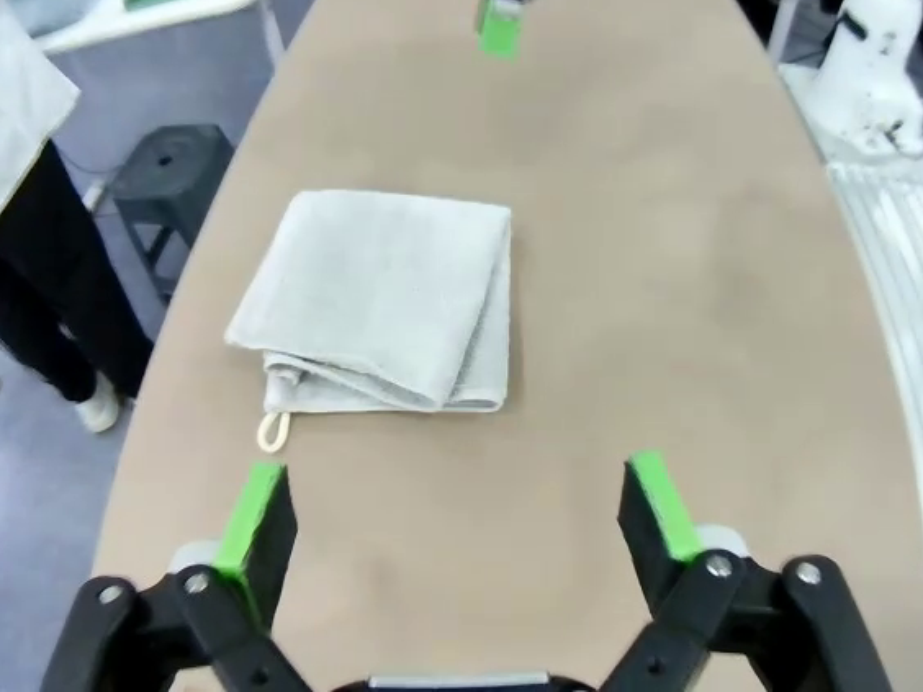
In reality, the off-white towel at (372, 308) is 19.5 centimetres wide.
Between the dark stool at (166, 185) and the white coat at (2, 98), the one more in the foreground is the white coat.
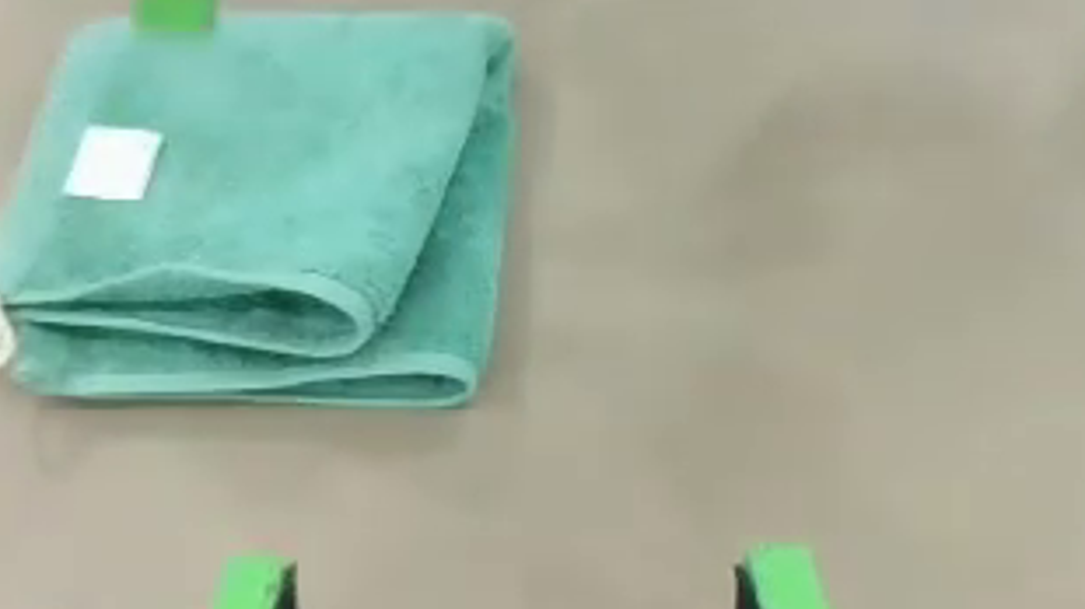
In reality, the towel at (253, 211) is 19.1 centimetres wide.
